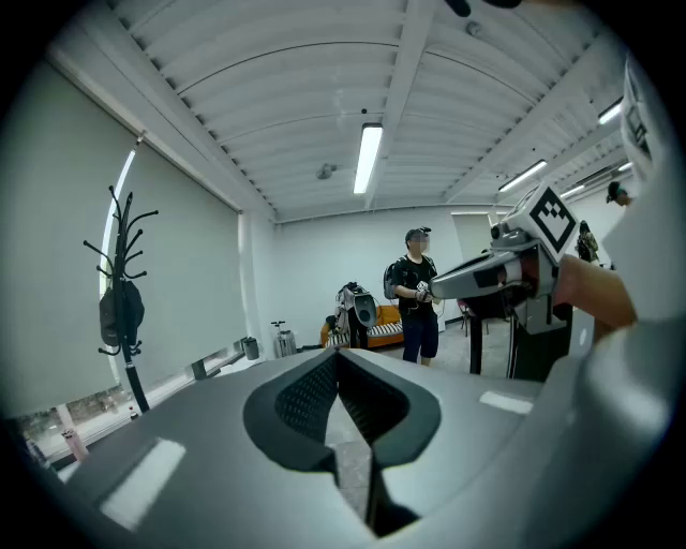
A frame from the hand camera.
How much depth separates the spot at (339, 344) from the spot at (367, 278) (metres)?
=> 0.83 m
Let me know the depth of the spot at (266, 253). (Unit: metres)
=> 2.73 m
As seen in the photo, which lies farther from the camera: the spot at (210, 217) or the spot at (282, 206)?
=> the spot at (282, 206)
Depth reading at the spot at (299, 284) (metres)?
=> 3.26 m
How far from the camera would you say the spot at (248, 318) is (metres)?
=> 2.14 m
